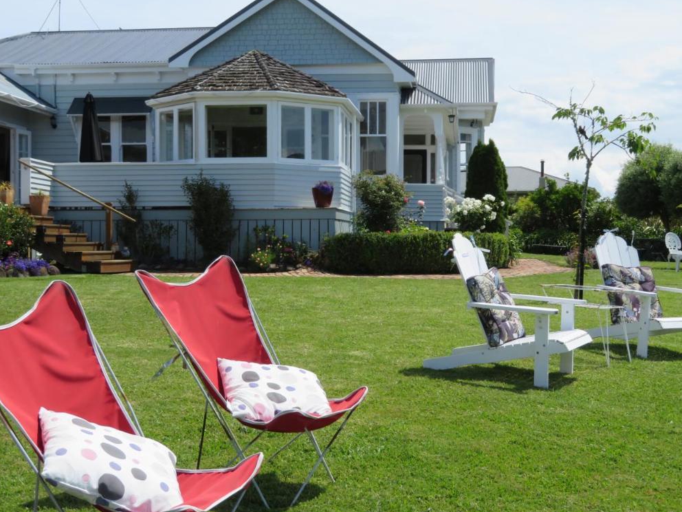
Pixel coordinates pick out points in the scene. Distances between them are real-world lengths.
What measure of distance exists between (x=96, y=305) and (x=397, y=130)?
12450 millimetres

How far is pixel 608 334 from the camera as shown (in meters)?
7.78

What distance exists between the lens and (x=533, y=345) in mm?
6515

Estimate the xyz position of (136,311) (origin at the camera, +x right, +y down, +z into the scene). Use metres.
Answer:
(-2.48, 0.67, 9.82)

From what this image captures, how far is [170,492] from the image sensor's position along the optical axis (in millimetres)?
3084

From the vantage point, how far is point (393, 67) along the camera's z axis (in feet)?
67.5

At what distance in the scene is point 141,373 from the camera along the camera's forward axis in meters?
6.65

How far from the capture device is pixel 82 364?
3.78m

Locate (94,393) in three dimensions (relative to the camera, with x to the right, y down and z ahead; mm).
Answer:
(-1142, 639, 3744)

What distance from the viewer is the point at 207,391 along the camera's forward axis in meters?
4.23

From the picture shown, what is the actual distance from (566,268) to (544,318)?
13305 mm

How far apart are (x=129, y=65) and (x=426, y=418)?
17442mm

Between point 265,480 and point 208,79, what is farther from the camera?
point 208,79

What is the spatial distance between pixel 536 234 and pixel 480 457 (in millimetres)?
26899

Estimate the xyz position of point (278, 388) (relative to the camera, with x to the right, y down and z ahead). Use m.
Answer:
(-0.33, 0.71, 4.31)

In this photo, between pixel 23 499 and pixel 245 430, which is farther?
pixel 245 430

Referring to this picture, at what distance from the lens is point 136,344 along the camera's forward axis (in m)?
7.87

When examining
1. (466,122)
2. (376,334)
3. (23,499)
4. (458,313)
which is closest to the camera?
(23,499)

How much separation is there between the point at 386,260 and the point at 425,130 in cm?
966

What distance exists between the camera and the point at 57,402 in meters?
3.57

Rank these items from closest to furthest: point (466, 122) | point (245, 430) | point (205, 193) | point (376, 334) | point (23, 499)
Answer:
1. point (23, 499)
2. point (245, 430)
3. point (376, 334)
4. point (205, 193)
5. point (466, 122)

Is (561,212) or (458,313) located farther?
(561,212)

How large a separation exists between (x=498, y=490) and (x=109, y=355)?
4.27 meters
